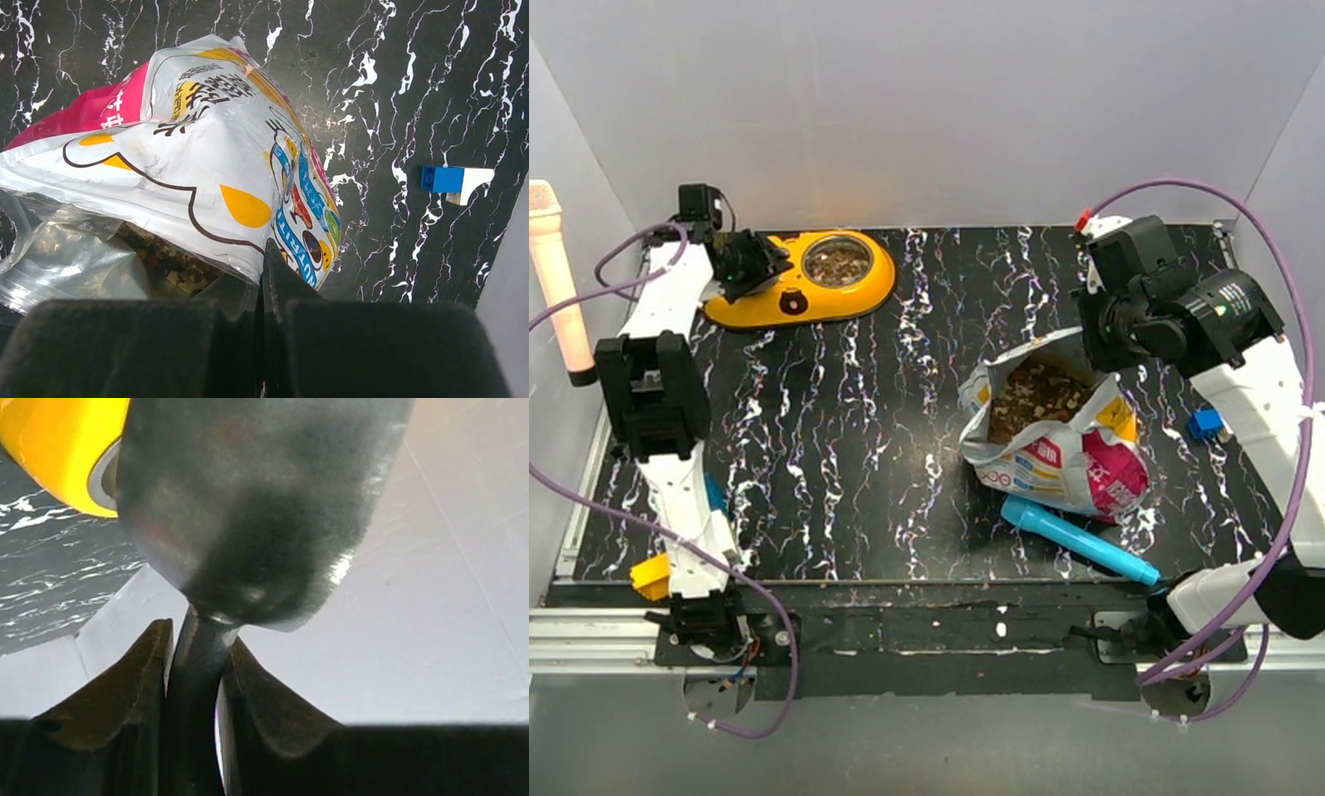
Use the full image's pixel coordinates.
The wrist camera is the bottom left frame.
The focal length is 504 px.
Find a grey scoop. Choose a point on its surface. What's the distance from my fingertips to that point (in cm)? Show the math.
Where the fingertips would meet: at (192, 634), depth: about 14.9 cm
Grey scoop: at (273, 427), depth: about 8.5 cm
Ahead = object depth - fingertip depth = 8.5 - 14.9 = -6.4 cm
Right of the fingertips: about 1.4 cm
Down from the fingertips: about -4.3 cm
Total distance = sqrt(ahead^2 + right^2 + down^2) = sqrt((-6.4)^2 + 1.4^2 + (-4.3)^2) = 7.8 cm
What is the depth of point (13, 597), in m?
0.550
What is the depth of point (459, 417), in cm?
28.3
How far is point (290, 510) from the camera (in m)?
0.090
